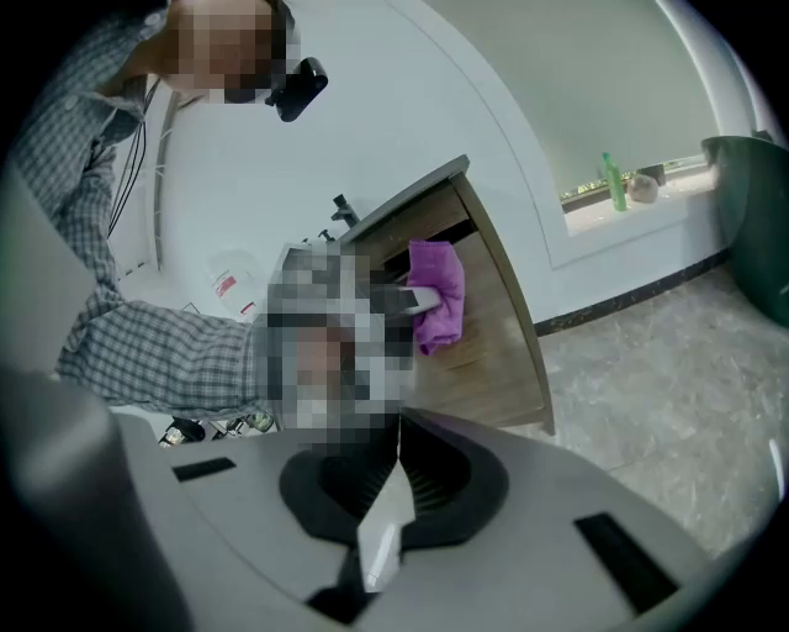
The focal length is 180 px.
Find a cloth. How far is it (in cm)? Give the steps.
Position in the image: (437, 268)
Edge pixels: (435, 242), (435, 349)
Size in the image = 349 − 242 = 107 px
Physical size ≈ 13.6 cm
Depth = focal length × physical size / size in the image = 180 × 13.6 / 107 = 22.9 cm
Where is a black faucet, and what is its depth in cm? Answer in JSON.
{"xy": [343, 211], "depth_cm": 58.9}
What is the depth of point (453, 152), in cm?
48.4
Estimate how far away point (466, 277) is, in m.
0.256
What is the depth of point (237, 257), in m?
1.008
